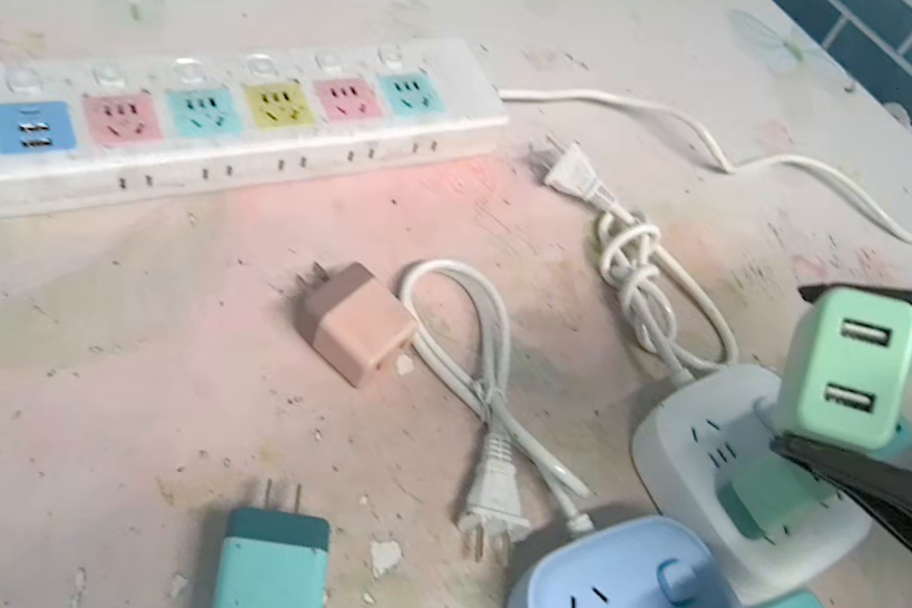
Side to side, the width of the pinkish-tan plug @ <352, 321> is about 1.9 in.
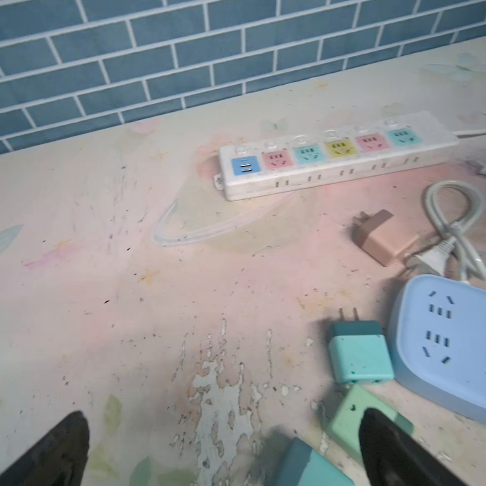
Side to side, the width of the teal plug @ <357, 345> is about 1.8 in.
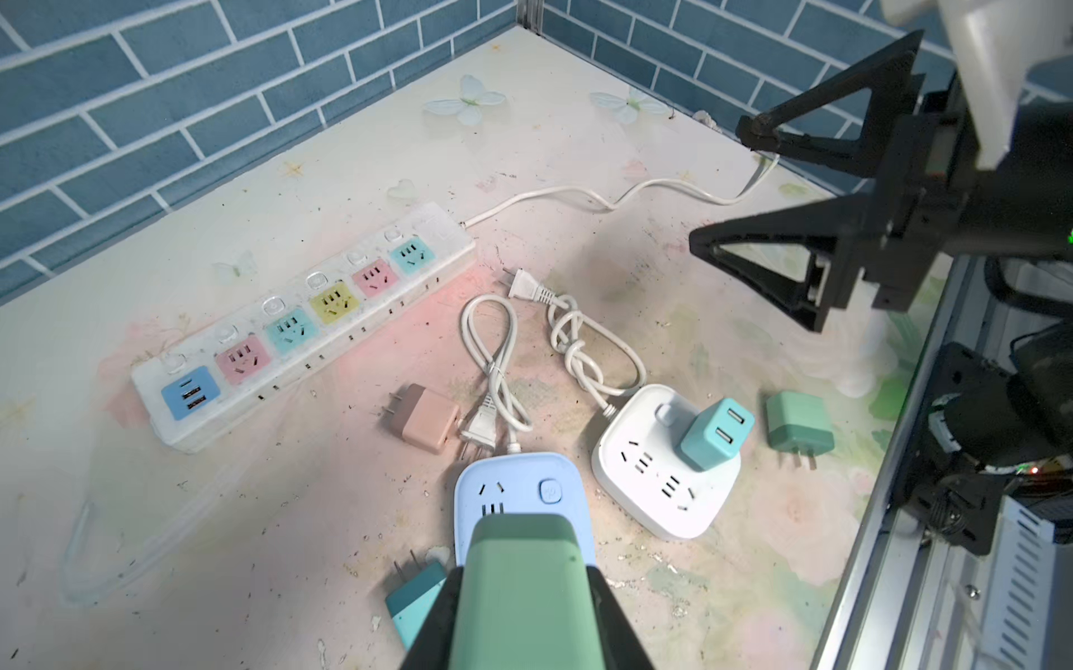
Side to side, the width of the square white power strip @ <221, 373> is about 3.1 in.
